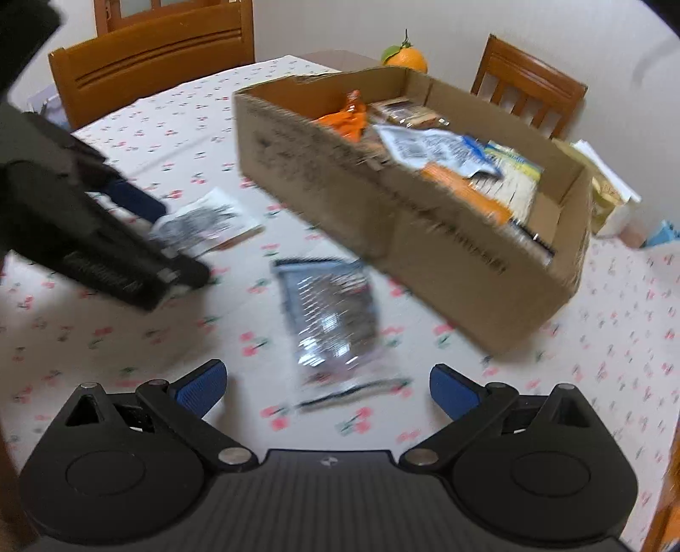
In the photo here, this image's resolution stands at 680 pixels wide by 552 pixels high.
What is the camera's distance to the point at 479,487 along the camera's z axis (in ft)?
0.143

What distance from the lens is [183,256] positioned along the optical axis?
0.501 feet

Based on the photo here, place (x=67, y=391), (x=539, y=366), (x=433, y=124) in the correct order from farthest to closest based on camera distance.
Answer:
(x=433, y=124) > (x=539, y=366) > (x=67, y=391)

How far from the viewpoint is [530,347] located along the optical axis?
186mm

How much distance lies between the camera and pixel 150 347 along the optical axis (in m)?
0.158

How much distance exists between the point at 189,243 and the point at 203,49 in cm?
48.6

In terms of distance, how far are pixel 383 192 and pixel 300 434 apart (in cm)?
13.1

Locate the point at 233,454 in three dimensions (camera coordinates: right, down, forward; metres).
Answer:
(-0.020, 0.033, 0.056)

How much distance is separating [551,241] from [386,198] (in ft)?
0.618

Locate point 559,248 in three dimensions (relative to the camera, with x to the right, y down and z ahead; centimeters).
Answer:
(17.6, -3.3, 19.5)

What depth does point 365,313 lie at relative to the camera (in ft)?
0.573

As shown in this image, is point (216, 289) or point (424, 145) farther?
point (424, 145)

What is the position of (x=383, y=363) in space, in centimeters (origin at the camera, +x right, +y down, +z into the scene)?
(3.0, 4.0, 17.0)

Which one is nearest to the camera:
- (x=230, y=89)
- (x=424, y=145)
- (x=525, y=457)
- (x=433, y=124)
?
(x=525, y=457)

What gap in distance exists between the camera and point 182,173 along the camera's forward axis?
9.77 inches

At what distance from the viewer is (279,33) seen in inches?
51.72

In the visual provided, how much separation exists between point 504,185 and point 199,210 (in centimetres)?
25.4

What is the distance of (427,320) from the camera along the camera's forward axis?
0.190 meters

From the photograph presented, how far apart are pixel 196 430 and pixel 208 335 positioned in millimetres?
111

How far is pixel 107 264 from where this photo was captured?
0.090 m

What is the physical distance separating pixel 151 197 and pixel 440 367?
20.6 cm

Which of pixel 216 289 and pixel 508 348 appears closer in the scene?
pixel 508 348

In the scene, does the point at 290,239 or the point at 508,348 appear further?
the point at 290,239
